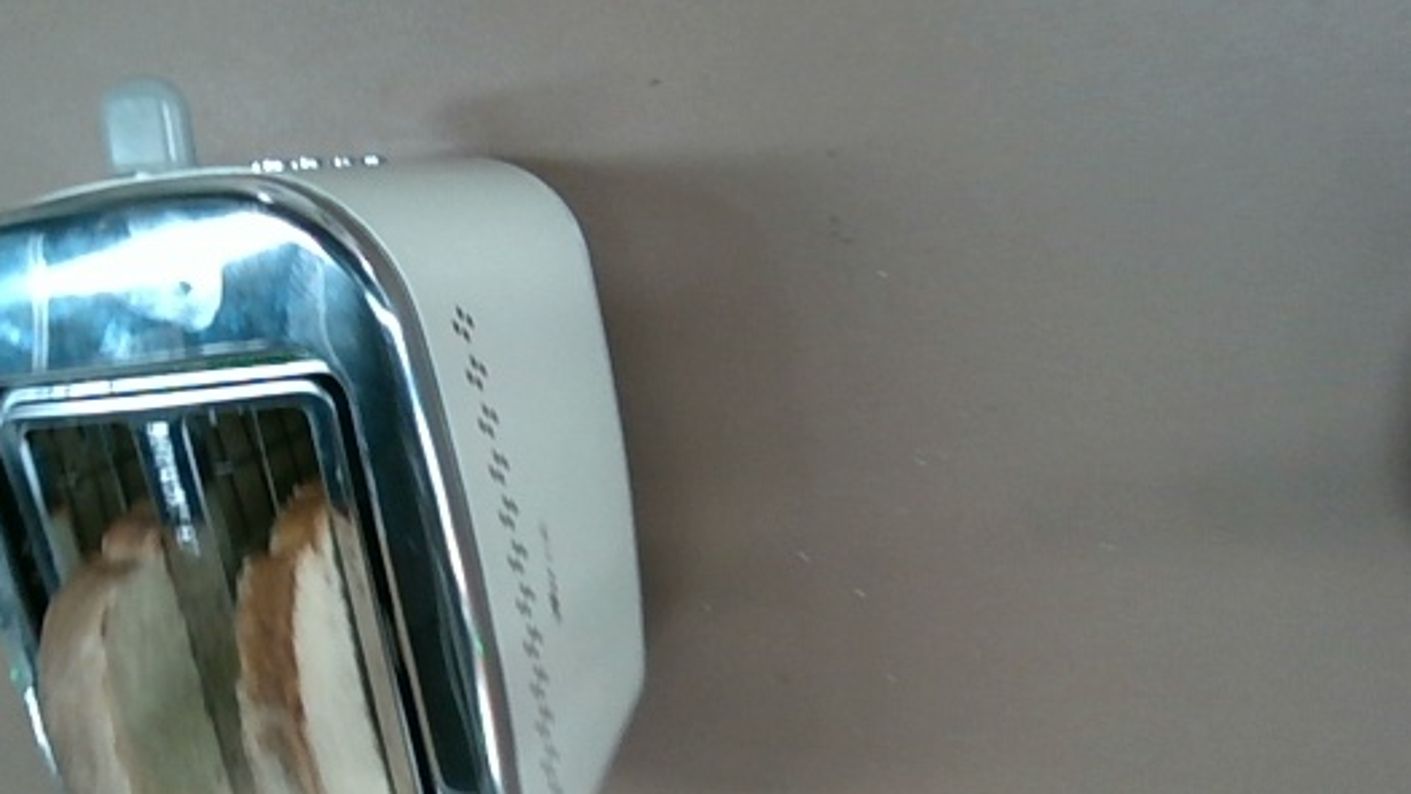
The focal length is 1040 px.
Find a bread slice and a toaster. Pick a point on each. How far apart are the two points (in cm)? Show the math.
Bread slice: pixel (317, 768), depth ≈ 25.7 cm
Toaster: pixel (175, 344), depth ≈ 25.4 cm
Gap across the image ≈ 11.0 cm
Depth gap = 25.7 − 25.4 = 0.3 cm
Distance = √(gap across the image² + depth gap²) = √(11.0² + 0.3²) = 11.0 cm
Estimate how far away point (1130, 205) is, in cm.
35.7
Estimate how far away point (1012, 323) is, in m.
0.380
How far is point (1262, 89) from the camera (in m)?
0.337
